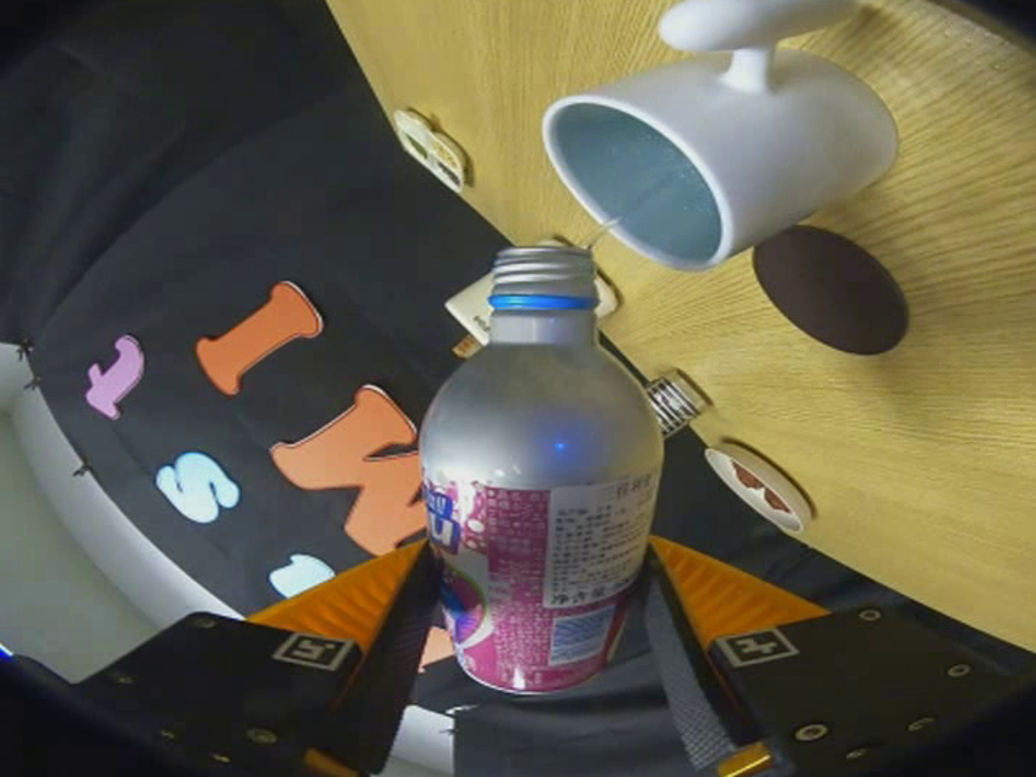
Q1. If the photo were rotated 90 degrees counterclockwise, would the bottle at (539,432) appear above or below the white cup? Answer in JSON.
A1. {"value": "below"}

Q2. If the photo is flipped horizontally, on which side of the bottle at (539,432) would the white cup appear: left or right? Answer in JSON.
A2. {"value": "left"}

